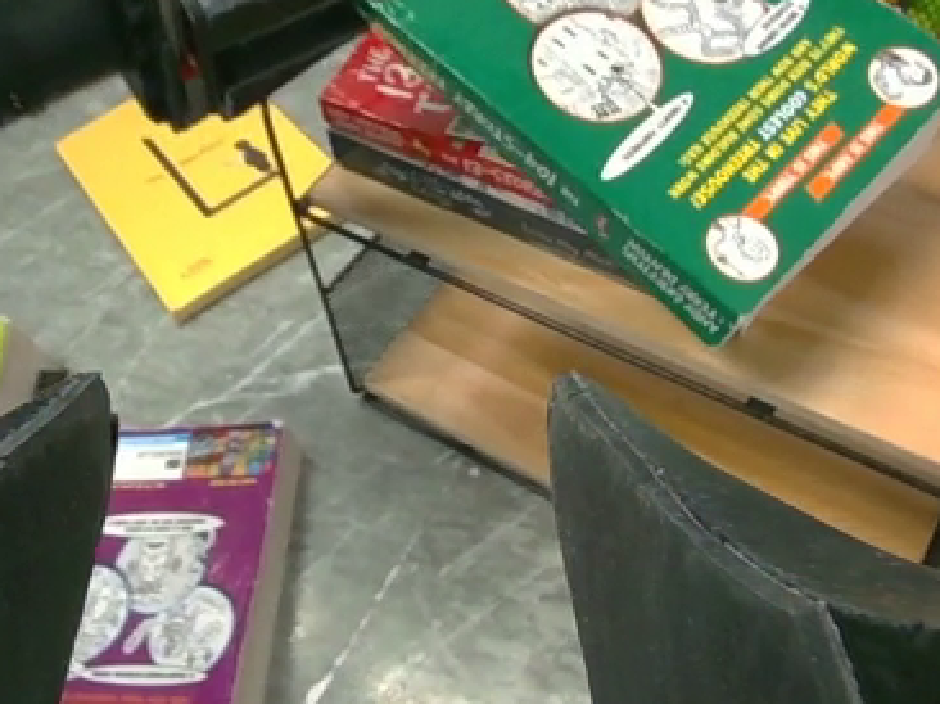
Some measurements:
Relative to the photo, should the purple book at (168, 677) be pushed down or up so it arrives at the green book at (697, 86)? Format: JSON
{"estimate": "up"}
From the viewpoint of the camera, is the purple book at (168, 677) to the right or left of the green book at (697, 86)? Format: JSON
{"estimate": "left"}
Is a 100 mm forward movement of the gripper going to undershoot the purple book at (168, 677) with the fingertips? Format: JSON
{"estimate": false}
